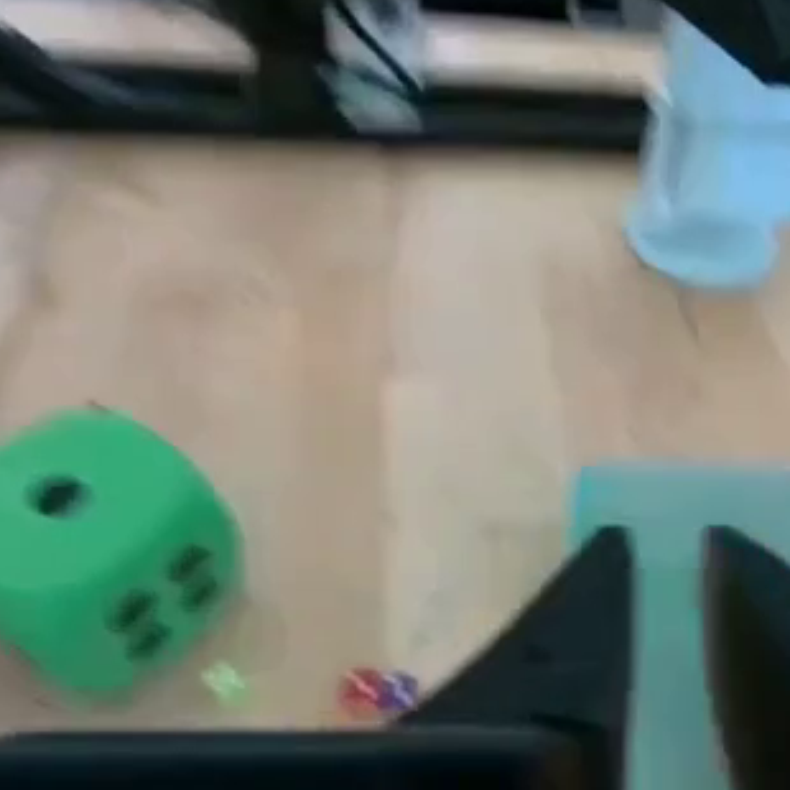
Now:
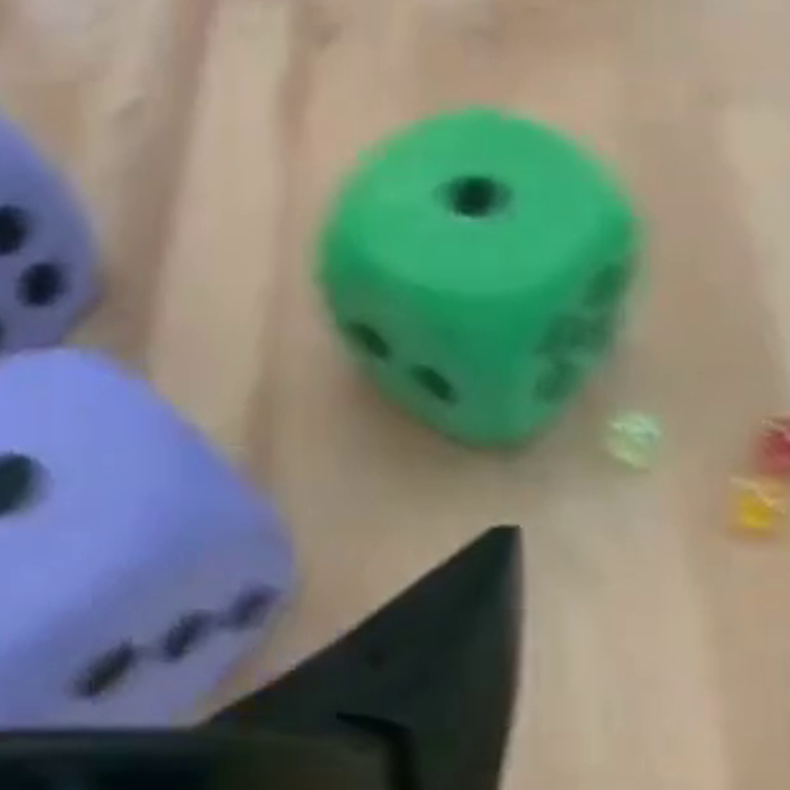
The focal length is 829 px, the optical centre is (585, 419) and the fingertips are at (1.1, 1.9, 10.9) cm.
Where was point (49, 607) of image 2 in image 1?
out of view
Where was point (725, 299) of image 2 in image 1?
[350, 551]
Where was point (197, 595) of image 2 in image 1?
out of view
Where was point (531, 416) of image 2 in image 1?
[129, 672]
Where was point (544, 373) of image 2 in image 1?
[133, 638]
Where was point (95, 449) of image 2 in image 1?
out of view
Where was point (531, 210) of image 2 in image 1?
[106, 505]
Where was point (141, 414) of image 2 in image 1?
out of view
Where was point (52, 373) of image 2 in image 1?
out of view
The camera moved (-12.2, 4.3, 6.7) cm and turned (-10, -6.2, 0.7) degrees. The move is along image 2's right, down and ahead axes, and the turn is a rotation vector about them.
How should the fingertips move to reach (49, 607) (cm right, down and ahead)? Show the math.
Same point in image 1: out of view, so can't triangulate
Estimated depth ≈ 17.7 cm
Right of the camera ≈ -11.6 cm
Down from the camera ≈ 4.1 cm
Offset = (right, down, depth) - fingertips = (-11.6, 4.1, 17.7) - (1.1, 1.9, 10.9) = (-12.7, 2.2, 6.8) cm
Between the fingers? no
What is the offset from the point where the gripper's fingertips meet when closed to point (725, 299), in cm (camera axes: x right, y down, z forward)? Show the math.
Same point in image 1: (350, 551)
Lens distortion: small
With the camera's turn undone = (350, 551) rotated by (10, 6.2, -0.7) degrees = (448, 406)
Disparity in x = 448 - 725 = -277 px
Pixels from centre = 448 - 585 = -137 px
Depth = (focal length * move right - pixels from centre * move ahead) / disparity = (829 * (-12.2) - (-137) * 6.7) / (-277) = (-10113.8 - (-917.9)) / (-277) = -9195.9 / (-277) = 33.2 cm
Right of the camera = (x - centre x) * depth / focal length = (725 - 585) * 33.2 / 829 = 5.6 cm
Down from the camera = (y - centre y) * depth / focal length = (299 - 419) * 33.2 / 829 = -4.8 cm
Offset = (right, down, depth) - fingertips = (5.6, -4.8, 33.2) - (1.1, 1.9, 10.9) = (4.5, -6.7, 22.3) cm
Between the fingers? no
